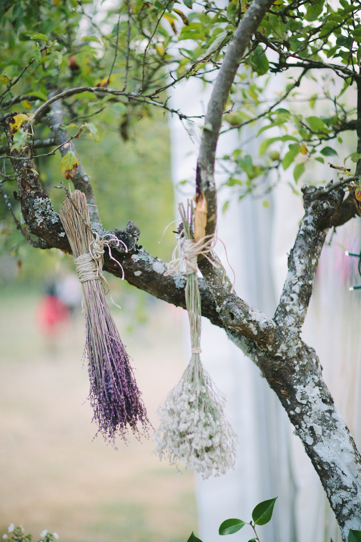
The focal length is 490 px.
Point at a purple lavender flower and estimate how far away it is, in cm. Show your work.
Location: (114, 392)
Edge pixels: (87, 333), (125, 439)
Apparent size = sqrt((125 - 87)**2 + (439 - 333)**2) = 113 px
Physical size ~ 16.5 cm
Distance = focal length * physical size / apparent size = 490 * 16.5 / 113 = 71.5 cm
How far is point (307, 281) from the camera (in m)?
0.80
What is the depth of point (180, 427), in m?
0.62
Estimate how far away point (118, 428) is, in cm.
72.1
